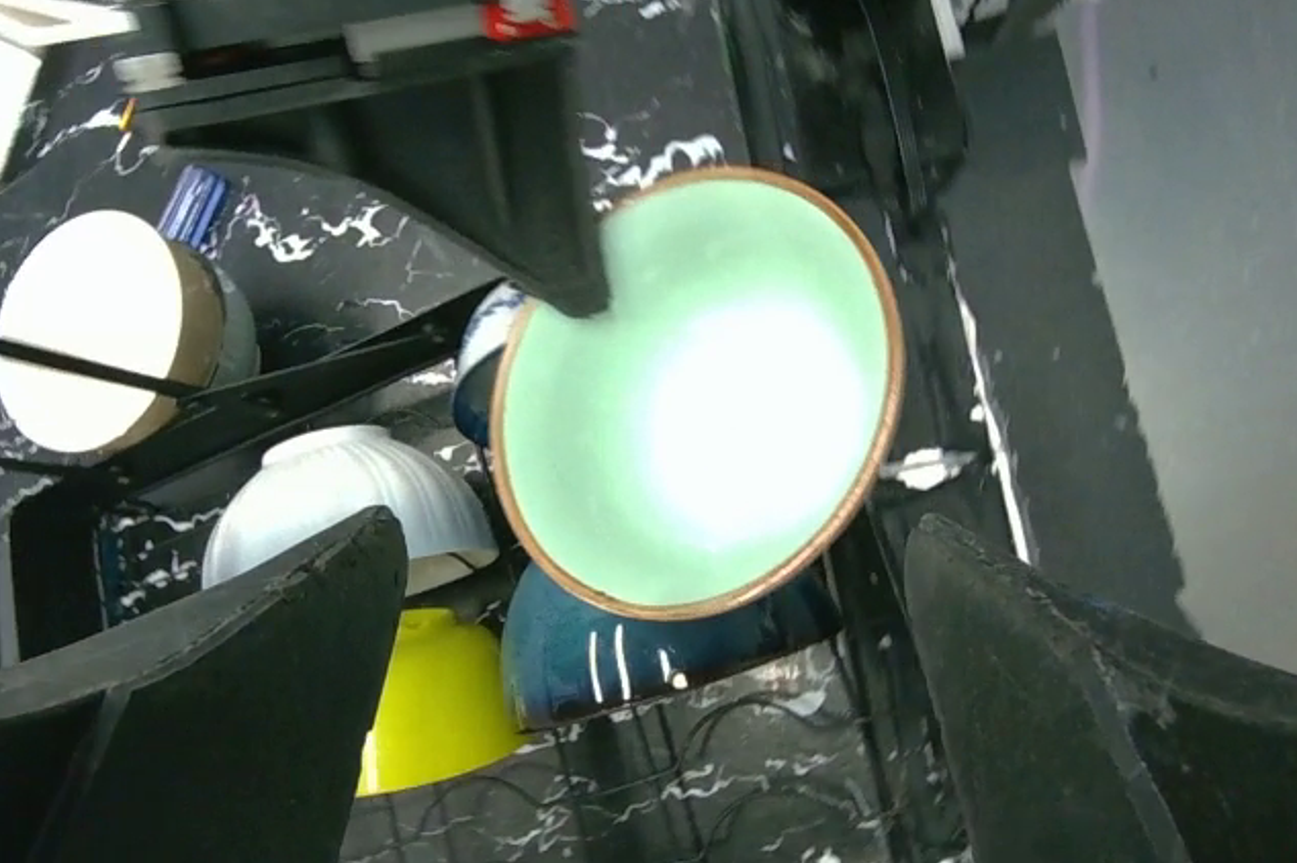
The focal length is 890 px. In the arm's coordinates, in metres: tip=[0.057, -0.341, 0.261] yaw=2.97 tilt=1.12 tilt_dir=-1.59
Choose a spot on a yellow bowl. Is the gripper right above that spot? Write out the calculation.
Yellow bowl: at (444, 731)
Where the gripper would land: (748, 552)
Error right in the picture ≈ -0.128 m
Error up in the picture ≈ -0.057 m
Picture right, in the arm's axes = (cos(yaw), sin(yaw)) = (cos(2.97), sin(2.97)) = (-0.985, 0.171)
Picture up, in the arm's axes = (-sin(yaw), cos(yaw)) = (-0.171, -0.985)
Move = error right × picture right + error up × picture up = -0.128 × (-0.985, 0.171) + (-0.057) × (-0.171, -0.985) = (0.136, 0.034) m
New position = tip + move = (0.057, -0.341) + (0.136, 0.034) = (0.193, -0.307) m
Length of the move = √(0.136² + 0.034²) = 0.140 m
Lined up (within 0.02 m)? 0.140 ≥ 0.02, so no
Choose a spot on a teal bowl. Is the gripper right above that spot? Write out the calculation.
Teal bowl: at (698, 407)
Where the gripper would land: (748, 552)
Error right in the picture ≈ -0.020 m
Error up in the picture ≈ 0.045 m
Picture right, in the arm's axes = (cos(yaw), sin(yaw)) = (cos(2.97), sin(2.97)) = (-0.985, 0.171)
Picture up, in the arm's axes = (-sin(yaw), cos(yaw)) = (-0.171, -0.985)
Move = error right × picture right + error up × picture up = -0.020 × (-0.985, 0.171) + 0.045 × (-0.171, -0.985) = (0.012, -0.048) m
New position = tip + move = (0.057, -0.341) + (0.012, -0.048) = (0.069, -0.389) m
Length of the move = √(0.012² + (-0.048)²) = 0.049 m
Lined up (within 0.02 m)? 0.049 ≥ 0.02, so no
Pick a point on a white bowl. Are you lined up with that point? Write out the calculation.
White bowl: at (336, 471)
Where the gripper would land: (748, 552)
Error right in the picture ≈ -0.172 m
Error up in the picture ≈ 0.038 m
Picture right, in the arm's axes = (cos(yaw), sin(yaw)) = (cos(2.97), sin(2.97)) = (-0.985, 0.171)
Picture up, in the arm's axes = (-sin(yaw), cos(yaw)) = (-0.171, -0.985)
Move = error right × picture right + error up × picture up = -0.172 × (-0.985, 0.171) + 0.038 × (-0.171, -0.985) = (0.163, -0.067) m
New position = tip + move = (0.057, -0.341) + (0.163, -0.067) = (0.220, -0.408) m
Length of the move = √(0.163² + (-0.067)²) = 0.176 m
Lined up (within 0.02 m)? 0.176 ≥ 0.02, so no
